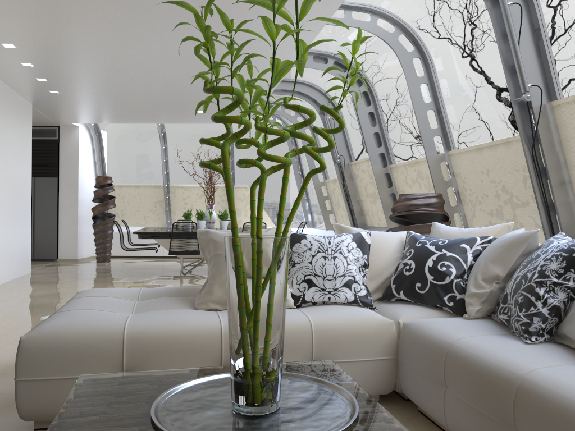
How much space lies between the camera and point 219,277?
2841mm

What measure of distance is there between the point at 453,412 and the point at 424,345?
34 centimetres

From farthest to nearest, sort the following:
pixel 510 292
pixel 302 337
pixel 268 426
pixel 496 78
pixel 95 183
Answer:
pixel 95 183 > pixel 496 78 > pixel 302 337 > pixel 510 292 > pixel 268 426

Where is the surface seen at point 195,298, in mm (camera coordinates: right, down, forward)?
(-577, 521, 3130)

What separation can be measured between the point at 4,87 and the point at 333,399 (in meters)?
7.44

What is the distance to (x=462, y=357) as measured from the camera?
206cm

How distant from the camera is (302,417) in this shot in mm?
1432

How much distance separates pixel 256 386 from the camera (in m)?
1.44

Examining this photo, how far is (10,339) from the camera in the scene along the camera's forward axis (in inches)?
157

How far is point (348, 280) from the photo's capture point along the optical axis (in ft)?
9.49

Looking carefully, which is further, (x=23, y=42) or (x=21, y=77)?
(x=21, y=77)

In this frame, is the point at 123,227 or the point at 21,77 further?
the point at 123,227

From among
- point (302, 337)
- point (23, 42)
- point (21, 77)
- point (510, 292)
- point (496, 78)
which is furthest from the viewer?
point (21, 77)

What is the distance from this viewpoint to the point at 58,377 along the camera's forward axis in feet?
7.38

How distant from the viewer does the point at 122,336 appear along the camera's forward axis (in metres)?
2.34

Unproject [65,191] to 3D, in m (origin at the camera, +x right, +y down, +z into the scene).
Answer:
(-4.76, -0.51, 10.68)

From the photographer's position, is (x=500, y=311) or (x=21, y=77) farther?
(x=21, y=77)

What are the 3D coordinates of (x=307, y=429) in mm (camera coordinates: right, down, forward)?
(56, 582, 1353)

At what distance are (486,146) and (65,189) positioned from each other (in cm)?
889

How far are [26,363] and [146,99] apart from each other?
21.5 ft

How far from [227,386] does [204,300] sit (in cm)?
116

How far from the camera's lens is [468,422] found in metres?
1.99

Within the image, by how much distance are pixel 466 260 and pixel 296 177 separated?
8.77 metres
